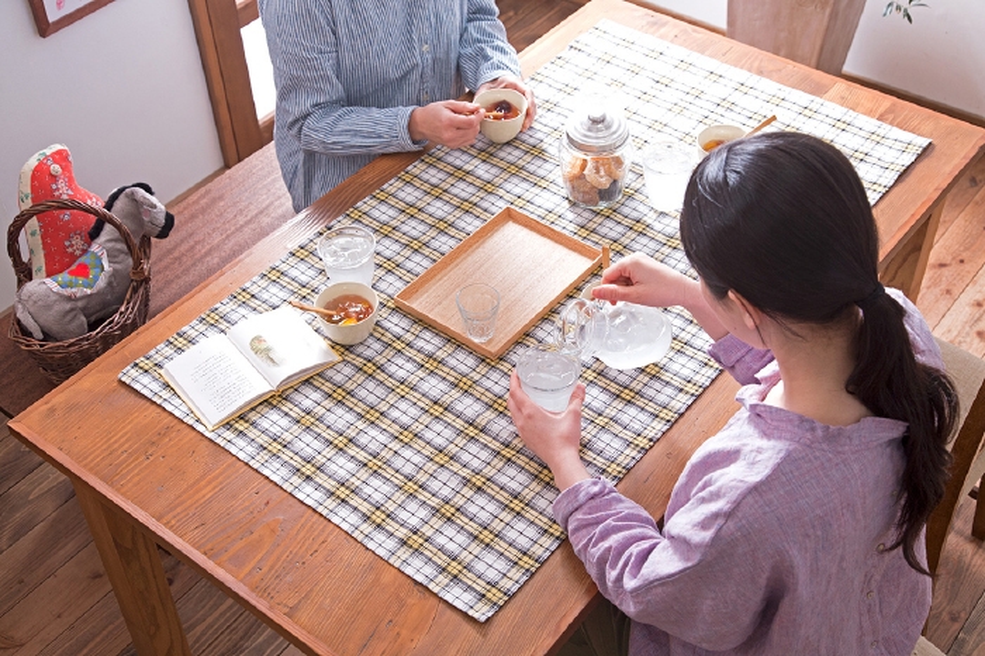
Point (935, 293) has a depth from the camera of 3.41m.
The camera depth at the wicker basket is 2.93m.
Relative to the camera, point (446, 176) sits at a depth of 2.60m.
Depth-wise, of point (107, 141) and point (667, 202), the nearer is point (667, 202).
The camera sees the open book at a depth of 2.29m.
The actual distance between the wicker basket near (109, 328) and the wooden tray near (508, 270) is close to 0.88m.
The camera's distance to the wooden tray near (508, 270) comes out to 2.42m.
